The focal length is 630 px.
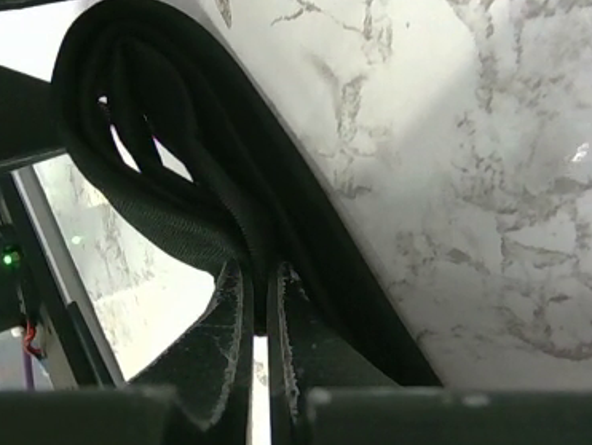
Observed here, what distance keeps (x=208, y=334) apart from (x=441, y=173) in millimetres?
48

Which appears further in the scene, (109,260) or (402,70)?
(109,260)

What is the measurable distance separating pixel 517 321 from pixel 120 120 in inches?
4.33

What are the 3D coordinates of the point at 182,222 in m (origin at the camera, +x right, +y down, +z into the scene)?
(-0.028, 0.000, 0.153)

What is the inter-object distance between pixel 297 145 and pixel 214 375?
6.9 cm

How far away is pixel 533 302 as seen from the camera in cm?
10.1

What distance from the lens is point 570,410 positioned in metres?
0.035

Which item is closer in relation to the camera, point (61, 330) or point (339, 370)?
point (339, 370)

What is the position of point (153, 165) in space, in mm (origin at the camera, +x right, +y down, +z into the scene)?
(-36, -15, 158)

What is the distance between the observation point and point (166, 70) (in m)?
0.156

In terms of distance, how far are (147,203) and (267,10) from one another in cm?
5.7

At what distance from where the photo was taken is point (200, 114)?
0.504 feet

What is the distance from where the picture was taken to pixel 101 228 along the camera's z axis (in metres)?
0.276

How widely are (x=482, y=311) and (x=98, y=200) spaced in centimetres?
20.0

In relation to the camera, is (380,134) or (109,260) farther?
(109,260)

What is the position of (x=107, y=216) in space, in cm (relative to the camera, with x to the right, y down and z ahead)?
(-8.1, -0.3, 26.5)

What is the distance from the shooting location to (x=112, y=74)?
6.47 inches

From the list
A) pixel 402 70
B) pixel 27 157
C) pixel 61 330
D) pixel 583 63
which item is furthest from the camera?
pixel 61 330

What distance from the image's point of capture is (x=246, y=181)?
0.146m

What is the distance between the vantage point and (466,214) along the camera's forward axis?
107 millimetres

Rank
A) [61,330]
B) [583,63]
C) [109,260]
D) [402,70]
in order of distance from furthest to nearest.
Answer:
[61,330] → [109,260] → [402,70] → [583,63]

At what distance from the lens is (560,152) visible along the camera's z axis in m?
0.090

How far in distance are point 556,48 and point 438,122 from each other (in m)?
0.024
